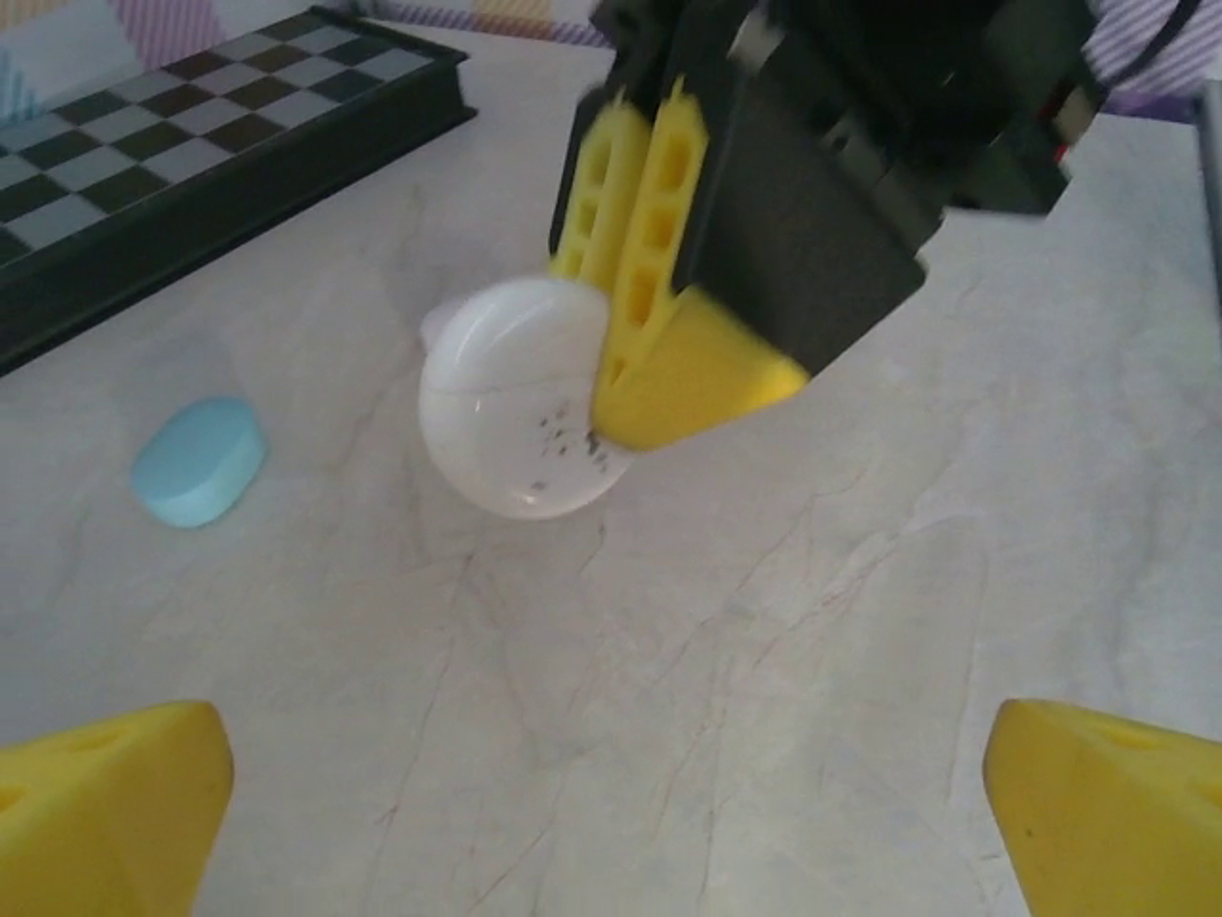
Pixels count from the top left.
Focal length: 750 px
In which direction, left or right, would the closed light blue case at (201,461) travel across the frame if it were taken away from the middle? Left
Imagine wiping the image blank with a sideways stroke beginning at the right border. Does the folded chessboard at (193,134) vanish ahead of the centre point? No
Splitting the photo down the middle, which half would be wrong to throw away if the closed light blue case at (201,461) is needed, left or right? Left
